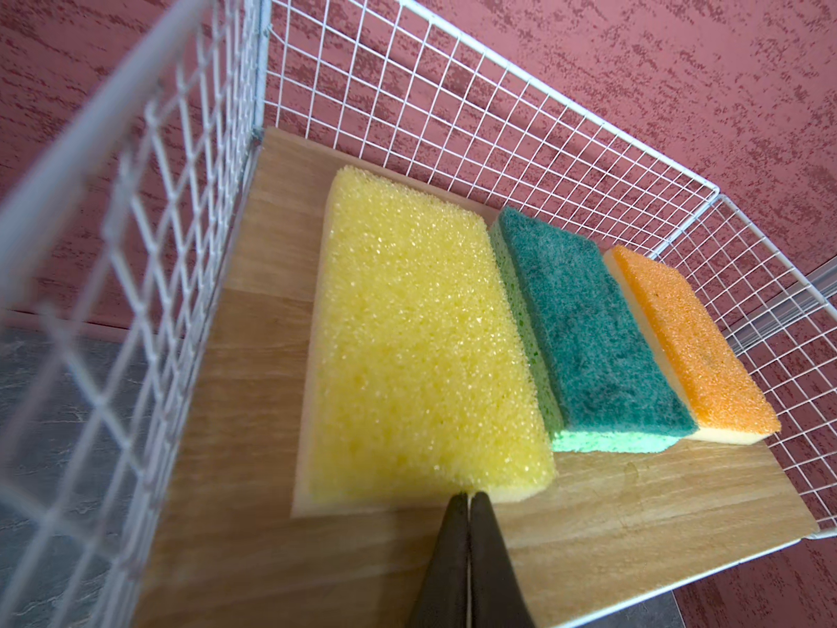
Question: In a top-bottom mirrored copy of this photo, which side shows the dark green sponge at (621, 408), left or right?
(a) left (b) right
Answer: (b)

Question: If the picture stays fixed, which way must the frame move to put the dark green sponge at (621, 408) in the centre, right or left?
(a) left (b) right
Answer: (b)

